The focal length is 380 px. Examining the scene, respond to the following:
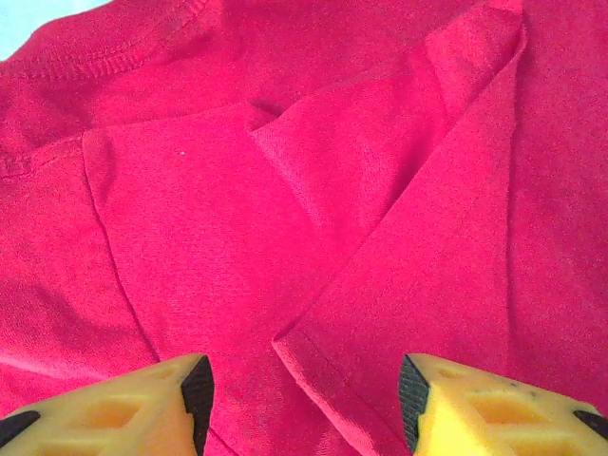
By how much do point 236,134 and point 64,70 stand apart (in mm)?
79

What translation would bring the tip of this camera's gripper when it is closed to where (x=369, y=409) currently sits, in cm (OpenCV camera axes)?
(1.9, 1.9, 2.0)

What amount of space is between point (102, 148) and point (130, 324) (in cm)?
7.0

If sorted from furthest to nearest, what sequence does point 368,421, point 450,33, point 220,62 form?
point 220,62, point 450,33, point 368,421

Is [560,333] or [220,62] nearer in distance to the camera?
[560,333]

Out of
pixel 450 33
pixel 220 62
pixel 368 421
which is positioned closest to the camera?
pixel 368 421

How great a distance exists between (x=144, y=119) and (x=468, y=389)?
0.496 feet

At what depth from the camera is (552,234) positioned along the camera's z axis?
139 mm

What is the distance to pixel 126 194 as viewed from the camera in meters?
0.14

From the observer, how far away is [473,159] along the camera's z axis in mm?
129

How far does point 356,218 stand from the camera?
0.437ft

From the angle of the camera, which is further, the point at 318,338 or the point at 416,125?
the point at 416,125

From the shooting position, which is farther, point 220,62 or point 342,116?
point 220,62

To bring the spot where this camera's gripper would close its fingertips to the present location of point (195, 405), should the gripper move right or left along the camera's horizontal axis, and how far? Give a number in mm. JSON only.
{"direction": "left", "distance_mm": 25}

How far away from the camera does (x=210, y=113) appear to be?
149 millimetres

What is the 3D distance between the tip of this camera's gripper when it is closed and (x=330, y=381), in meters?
0.02

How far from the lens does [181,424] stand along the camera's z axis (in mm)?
75

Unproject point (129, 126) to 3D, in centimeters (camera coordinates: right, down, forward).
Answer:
(-7.1, -4.3, 15.0)

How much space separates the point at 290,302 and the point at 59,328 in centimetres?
8.1

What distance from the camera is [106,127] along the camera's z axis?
0.491 ft

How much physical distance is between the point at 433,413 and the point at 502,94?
0.11m

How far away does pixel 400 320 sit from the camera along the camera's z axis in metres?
0.12

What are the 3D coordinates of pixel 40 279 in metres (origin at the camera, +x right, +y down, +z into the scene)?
(-0.096, 0.017, 0.134)

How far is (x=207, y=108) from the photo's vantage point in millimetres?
155

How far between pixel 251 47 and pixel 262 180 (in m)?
0.06

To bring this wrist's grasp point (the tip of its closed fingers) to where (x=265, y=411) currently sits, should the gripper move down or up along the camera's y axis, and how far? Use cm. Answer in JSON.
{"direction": "down", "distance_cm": 2.5}

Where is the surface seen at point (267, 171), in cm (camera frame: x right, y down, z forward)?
(-1.4, -2.3, 14.4)
